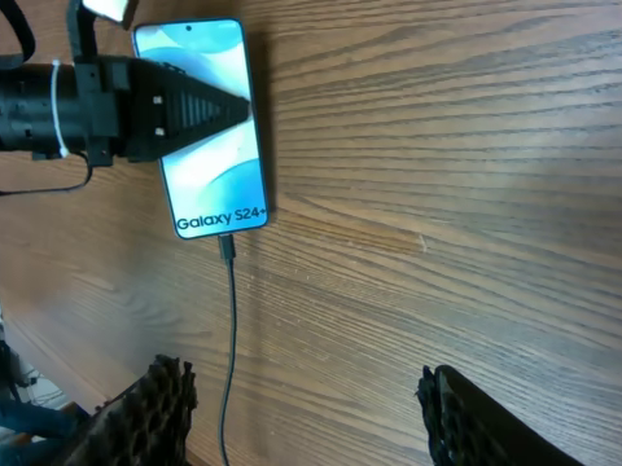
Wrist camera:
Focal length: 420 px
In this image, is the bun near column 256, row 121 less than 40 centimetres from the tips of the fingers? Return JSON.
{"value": null}

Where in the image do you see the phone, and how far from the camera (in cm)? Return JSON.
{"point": [210, 154], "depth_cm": 31}

